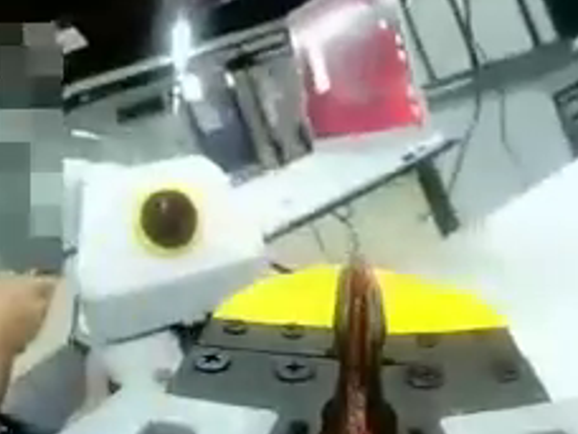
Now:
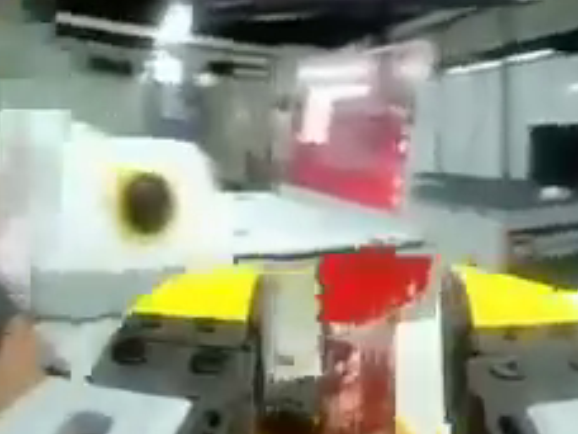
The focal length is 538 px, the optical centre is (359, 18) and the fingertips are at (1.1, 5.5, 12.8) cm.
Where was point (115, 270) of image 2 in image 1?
[155, 285]
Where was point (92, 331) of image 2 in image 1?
[147, 345]
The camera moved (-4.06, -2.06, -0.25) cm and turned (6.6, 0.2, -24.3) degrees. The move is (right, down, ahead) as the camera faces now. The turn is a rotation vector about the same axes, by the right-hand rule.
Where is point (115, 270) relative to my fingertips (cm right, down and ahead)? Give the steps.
Match in image 1: (155, 285)
Lens distortion: too large to triangulate
Estimated depth ≈ 15.3 cm
Right of the camera ≈ -8.2 cm
Down from the camera ≈ 8.5 cm
From the fingertips = (right, down, depth) - fingertips = (-8.2, 8.5, 15.3) - (1.1, 5.5, 12.8) = (-9.3, 3.0, 2.5) cm
Is that point where the fingertips would close? no
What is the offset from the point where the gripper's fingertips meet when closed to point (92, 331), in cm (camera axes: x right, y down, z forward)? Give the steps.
Match in image 1: (147, 345)
Lens distortion: too large to triangulate
Estimated depth ≈ 14.1 cm
Right of the camera ≈ -8.9 cm
Down from the camera ≈ 10.4 cm
From the fingertips = (right, down, depth) - fingertips = (-8.9, 10.4, 14.1) - (1.1, 5.5, 12.8) = (-10.0, 4.9, 1.3) cm
Is that point where the fingertips would close? no
